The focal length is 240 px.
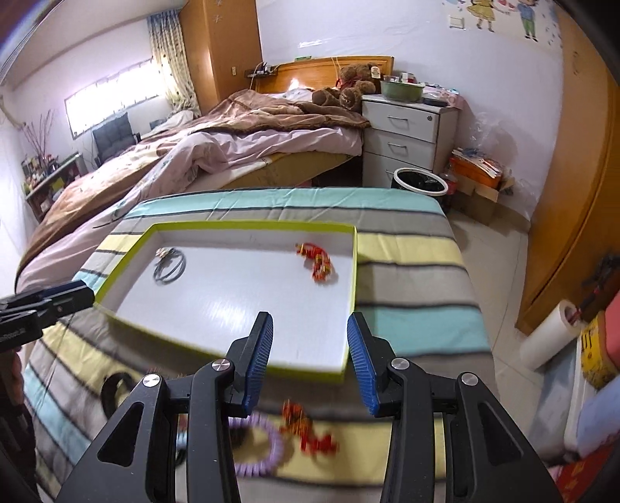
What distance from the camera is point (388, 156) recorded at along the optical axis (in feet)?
3.481

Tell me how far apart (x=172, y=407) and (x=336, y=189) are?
34.1cm

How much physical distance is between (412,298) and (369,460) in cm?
14.5

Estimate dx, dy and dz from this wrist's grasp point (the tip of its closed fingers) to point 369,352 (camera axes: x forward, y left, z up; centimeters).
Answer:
(-4.6, -2.2, 0.1)

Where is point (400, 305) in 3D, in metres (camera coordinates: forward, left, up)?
(0.201, -0.083, -0.041)

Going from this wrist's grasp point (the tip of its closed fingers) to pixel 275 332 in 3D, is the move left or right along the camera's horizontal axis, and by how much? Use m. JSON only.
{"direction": "left", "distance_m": 0.029}

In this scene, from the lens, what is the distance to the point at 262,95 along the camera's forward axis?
5.276 ft

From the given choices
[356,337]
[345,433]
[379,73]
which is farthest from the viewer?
[379,73]

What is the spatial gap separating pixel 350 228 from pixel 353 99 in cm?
104.5

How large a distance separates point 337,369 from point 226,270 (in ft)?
0.548

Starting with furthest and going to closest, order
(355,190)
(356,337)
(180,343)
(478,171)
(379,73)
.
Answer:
(379,73)
(478,171)
(355,190)
(180,343)
(356,337)

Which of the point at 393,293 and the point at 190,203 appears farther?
the point at 190,203

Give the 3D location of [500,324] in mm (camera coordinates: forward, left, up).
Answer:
(660, -727, -247)

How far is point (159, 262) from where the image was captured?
0.267 meters

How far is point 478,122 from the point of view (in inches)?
35.14

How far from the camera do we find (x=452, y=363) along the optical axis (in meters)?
0.152

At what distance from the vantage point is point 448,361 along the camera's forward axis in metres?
0.154

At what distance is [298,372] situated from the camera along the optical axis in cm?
14.5

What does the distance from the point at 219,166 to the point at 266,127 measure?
0.284 metres

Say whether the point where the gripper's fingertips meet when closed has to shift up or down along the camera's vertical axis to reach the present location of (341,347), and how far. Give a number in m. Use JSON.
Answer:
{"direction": "down", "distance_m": 0.033}

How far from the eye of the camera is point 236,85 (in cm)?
179.0

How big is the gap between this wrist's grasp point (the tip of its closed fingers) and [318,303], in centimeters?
8.3

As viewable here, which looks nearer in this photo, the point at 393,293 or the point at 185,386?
the point at 185,386

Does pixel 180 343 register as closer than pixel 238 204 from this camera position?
Yes

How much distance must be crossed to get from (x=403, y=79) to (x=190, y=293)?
156.8cm

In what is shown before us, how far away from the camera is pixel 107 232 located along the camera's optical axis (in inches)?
19.83

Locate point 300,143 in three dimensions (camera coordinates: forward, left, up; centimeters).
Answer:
(88.7, 3.0, 47.3)
